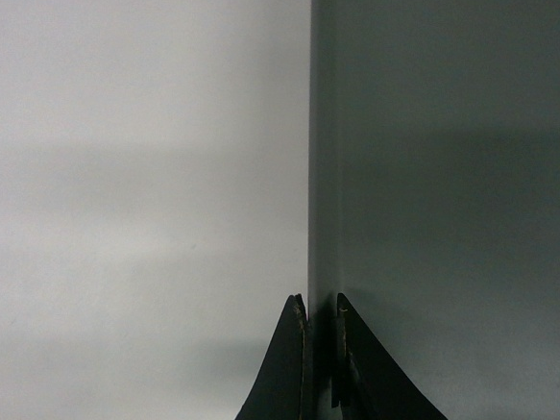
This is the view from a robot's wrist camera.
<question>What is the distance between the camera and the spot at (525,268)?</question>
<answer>10.6 centimetres</answer>
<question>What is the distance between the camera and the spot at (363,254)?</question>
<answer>10.9 centimetres</answer>
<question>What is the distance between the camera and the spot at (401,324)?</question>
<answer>10.4 centimetres</answer>
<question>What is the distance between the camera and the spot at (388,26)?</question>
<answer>12.9 centimetres</answer>
